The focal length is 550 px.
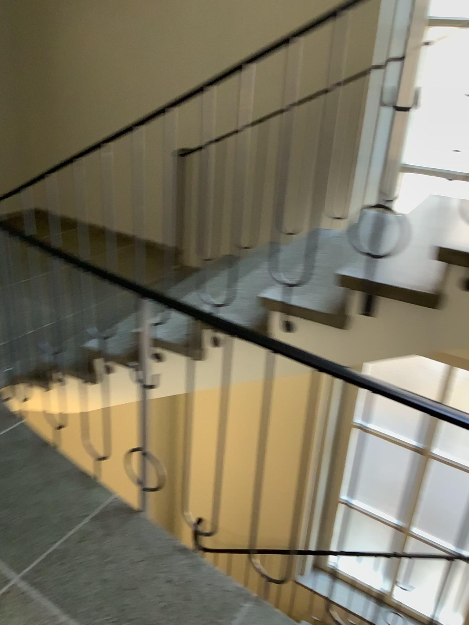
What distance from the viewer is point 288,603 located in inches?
68.9

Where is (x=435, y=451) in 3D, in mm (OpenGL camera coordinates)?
(1568, -1085, -4299)

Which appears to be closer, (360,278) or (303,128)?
(360,278)

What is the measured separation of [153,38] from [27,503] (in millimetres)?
3570

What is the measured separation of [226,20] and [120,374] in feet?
8.83

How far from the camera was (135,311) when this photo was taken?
3014 millimetres

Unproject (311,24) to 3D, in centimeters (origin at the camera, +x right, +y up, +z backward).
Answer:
(50, 186, -355)

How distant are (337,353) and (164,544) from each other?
0.94 m

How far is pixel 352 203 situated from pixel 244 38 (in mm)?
1390

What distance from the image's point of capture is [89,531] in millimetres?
1968

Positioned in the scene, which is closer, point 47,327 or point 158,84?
point 47,327

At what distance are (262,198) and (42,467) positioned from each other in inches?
102

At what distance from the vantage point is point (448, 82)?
11.2ft

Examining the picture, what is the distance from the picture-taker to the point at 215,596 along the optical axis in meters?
1.77

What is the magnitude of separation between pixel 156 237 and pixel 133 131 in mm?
901

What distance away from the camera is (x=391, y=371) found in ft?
6.83

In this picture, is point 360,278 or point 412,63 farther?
point 412,63

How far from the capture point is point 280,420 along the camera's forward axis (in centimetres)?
456

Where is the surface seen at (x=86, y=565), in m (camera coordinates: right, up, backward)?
(-0.49, -0.85, -1.84)

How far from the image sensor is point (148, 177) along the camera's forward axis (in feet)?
15.4

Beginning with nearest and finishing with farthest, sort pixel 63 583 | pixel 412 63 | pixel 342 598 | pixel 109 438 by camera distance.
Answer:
pixel 342 598 → pixel 63 583 → pixel 109 438 → pixel 412 63

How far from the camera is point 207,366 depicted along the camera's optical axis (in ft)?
7.91

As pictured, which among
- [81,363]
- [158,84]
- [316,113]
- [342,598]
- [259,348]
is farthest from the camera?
[158,84]
